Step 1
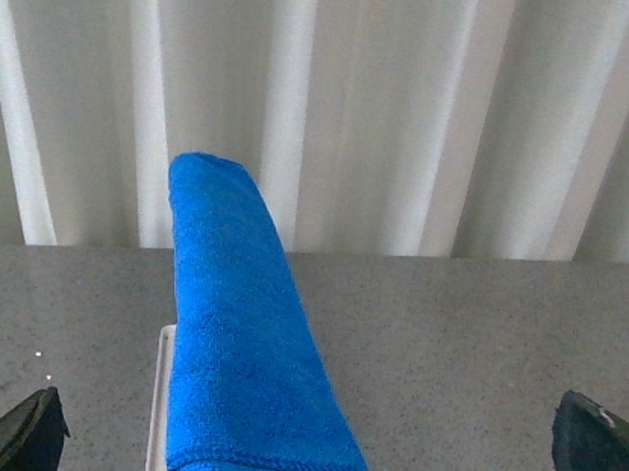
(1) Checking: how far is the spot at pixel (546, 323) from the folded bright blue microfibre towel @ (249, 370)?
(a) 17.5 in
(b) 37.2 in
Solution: a
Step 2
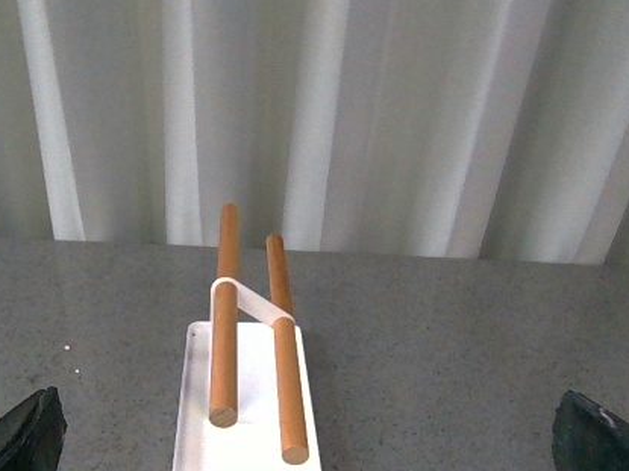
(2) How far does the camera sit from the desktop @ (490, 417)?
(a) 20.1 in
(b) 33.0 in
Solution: a
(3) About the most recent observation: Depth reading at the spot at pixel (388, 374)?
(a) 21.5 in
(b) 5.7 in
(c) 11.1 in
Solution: a
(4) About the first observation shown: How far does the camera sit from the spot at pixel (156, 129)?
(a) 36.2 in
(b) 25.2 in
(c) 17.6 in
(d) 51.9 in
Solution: b
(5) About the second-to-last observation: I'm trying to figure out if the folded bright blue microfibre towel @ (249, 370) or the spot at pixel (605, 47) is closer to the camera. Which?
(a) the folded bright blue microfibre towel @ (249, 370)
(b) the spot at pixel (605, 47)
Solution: a
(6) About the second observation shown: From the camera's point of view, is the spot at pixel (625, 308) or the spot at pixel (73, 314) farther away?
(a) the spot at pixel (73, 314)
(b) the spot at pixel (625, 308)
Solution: b
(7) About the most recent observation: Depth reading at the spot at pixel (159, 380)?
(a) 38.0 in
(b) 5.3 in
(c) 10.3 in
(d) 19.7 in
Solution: d
